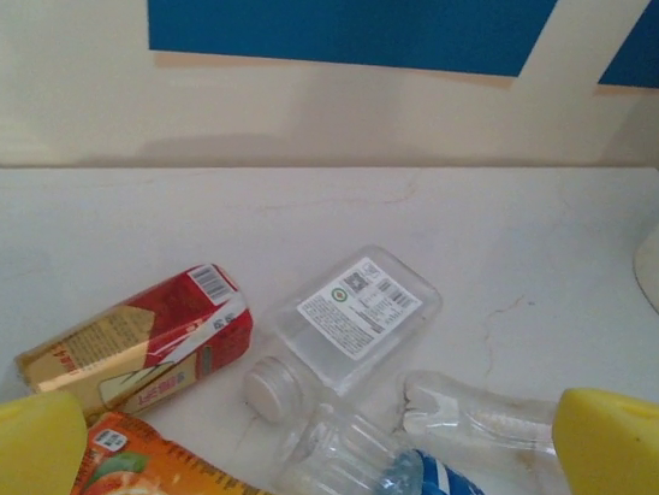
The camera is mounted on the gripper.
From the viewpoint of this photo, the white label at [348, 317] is 0.351 m away.
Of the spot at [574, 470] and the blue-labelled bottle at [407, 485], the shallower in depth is the spot at [574, 470].
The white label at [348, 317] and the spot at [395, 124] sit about 0.298 m from each other.
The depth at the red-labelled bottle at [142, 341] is 0.284 m.
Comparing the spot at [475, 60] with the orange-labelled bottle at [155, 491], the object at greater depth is the spot at [475, 60].
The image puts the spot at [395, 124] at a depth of 0.565 m.
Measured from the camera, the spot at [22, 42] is 0.384 m away.
